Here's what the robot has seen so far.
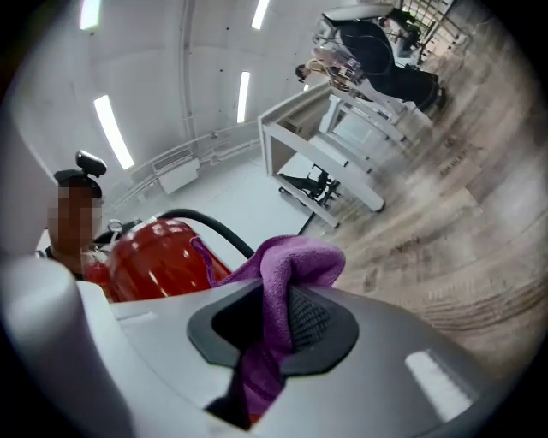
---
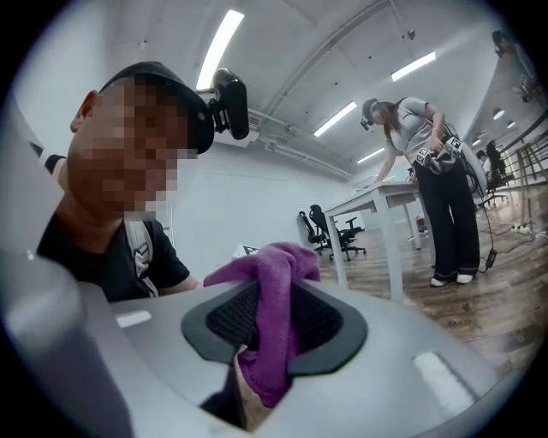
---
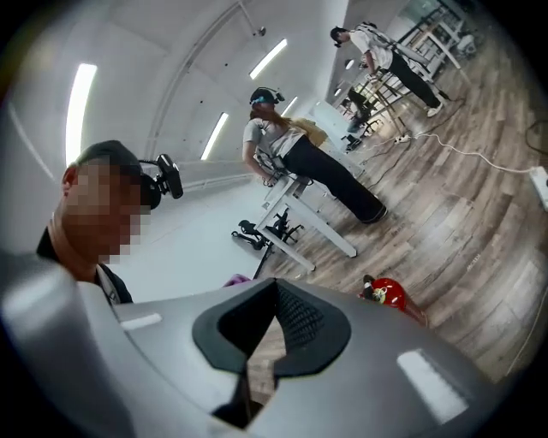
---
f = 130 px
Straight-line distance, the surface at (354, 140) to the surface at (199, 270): 5.11 m.
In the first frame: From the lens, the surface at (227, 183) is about 3.06 m away.
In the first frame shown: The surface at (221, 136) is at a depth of 3.10 m.
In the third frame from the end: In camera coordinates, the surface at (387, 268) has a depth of 0.29 m.
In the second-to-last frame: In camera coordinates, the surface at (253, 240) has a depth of 2.41 m.
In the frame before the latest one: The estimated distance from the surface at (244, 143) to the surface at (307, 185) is 2.18 m.
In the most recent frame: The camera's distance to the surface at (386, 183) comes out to 1.06 m.
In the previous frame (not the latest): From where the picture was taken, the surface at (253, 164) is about 2.91 m away.
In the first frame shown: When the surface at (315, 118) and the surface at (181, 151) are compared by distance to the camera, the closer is the surface at (315, 118).
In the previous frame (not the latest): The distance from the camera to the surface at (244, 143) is 2.58 m.
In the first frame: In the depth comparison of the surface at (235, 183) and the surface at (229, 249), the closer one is the surface at (229, 249).
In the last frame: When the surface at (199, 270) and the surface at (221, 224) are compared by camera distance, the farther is the surface at (221, 224).
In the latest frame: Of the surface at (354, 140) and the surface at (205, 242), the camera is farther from the surface at (354, 140).
